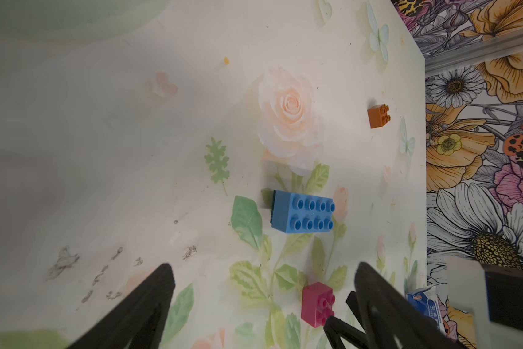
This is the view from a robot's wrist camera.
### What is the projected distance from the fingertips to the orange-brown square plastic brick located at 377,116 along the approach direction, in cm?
Roughly 29.0 centimeters ahead of the tips.

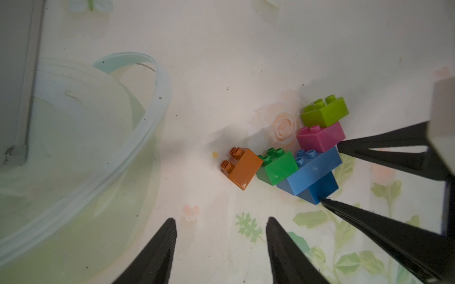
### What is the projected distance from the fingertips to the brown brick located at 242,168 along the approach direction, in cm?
Roughly 6.1 centimeters ahead of the tips.

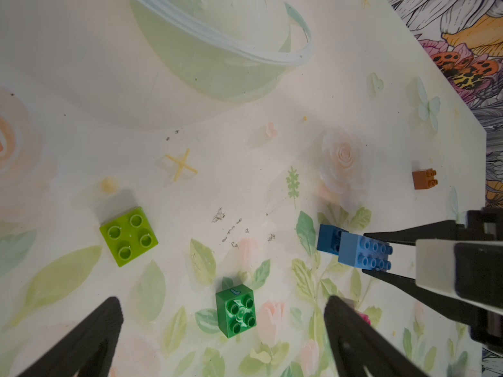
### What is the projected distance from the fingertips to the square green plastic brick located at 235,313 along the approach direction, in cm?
Roughly 6.4 centimeters ahead of the tips.

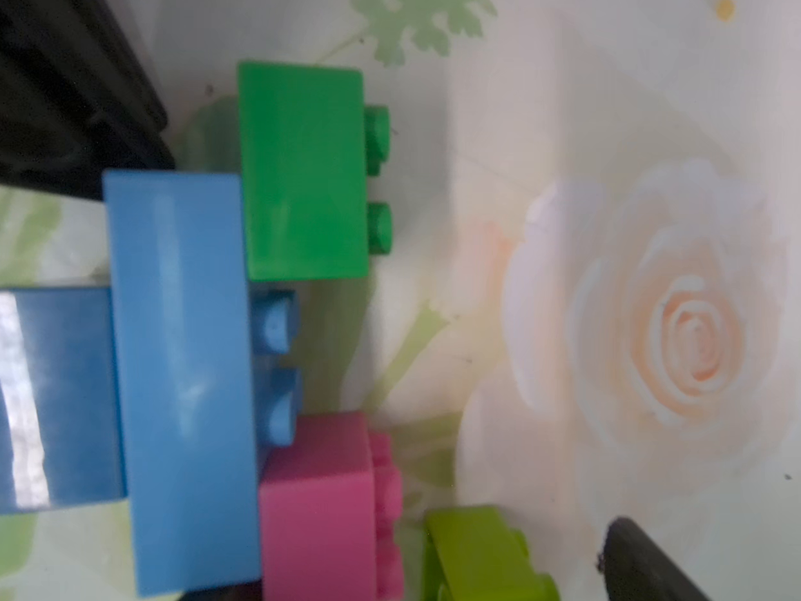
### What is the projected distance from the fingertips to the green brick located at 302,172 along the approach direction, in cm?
Roughly 1.0 centimeters ahead of the tips.

